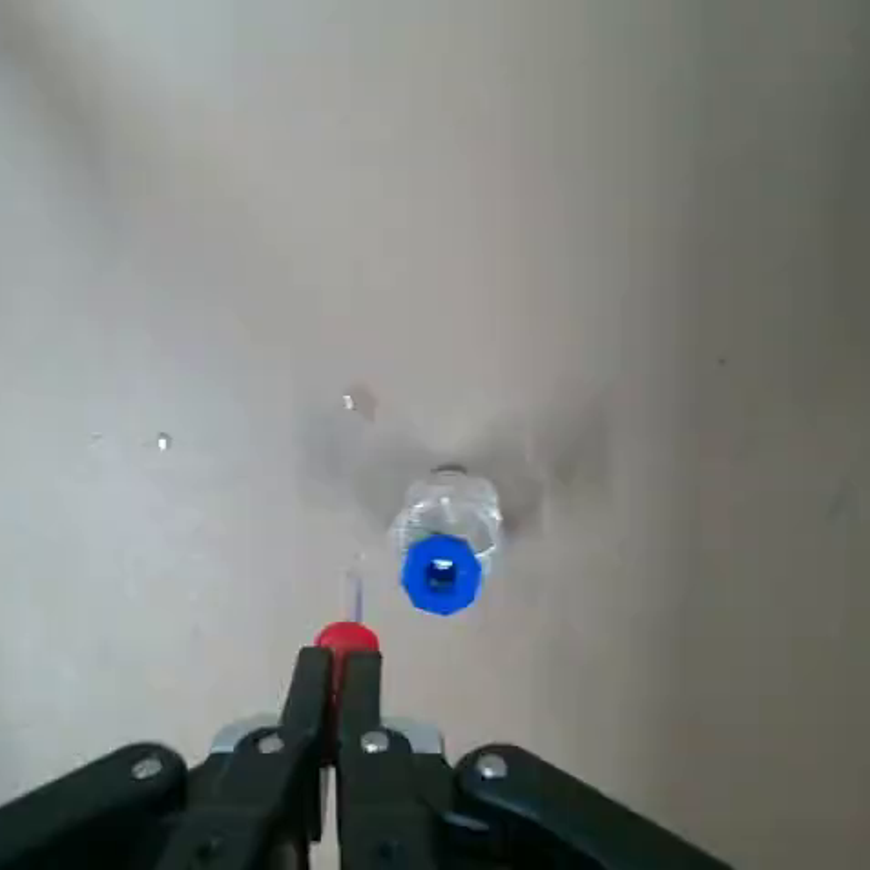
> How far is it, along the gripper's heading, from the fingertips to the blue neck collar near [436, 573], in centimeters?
Approx. 16.3 centimeters.
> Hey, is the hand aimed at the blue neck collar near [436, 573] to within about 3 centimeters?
no
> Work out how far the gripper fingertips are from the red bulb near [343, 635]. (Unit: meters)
0.011 meters away.
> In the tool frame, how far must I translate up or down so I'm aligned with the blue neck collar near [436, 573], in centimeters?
Go 2.7 centimeters down.
